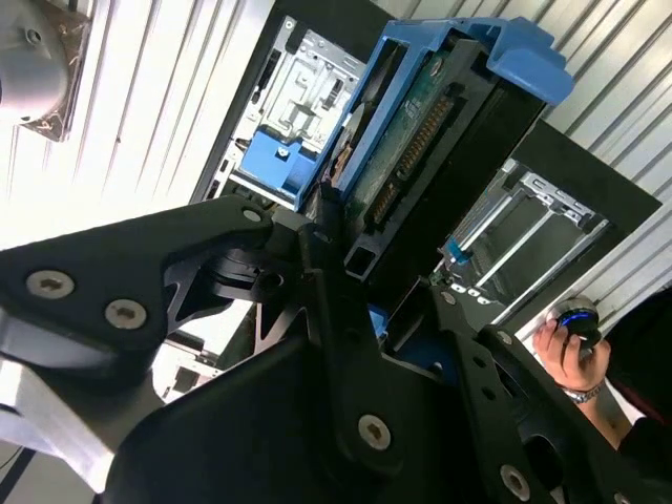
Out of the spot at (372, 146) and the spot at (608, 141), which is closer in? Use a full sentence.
Between the spot at (372, 146) and the spot at (608, 141), the one that comes first in depth is the spot at (372, 146).
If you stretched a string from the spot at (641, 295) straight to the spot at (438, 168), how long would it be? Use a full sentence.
The distance from the spot at (641, 295) to the spot at (438, 168) is 69.1 centimeters.
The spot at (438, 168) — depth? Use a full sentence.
From the viewpoint of this photo, the spot at (438, 168) is 10.8 centimeters away.
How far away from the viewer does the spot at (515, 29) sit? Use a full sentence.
The spot at (515, 29) appears at a camera distance of 9.4 centimeters.
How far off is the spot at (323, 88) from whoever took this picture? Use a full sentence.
Seen from the camera, the spot at (323, 88) lies at a depth of 32.6 centimeters.
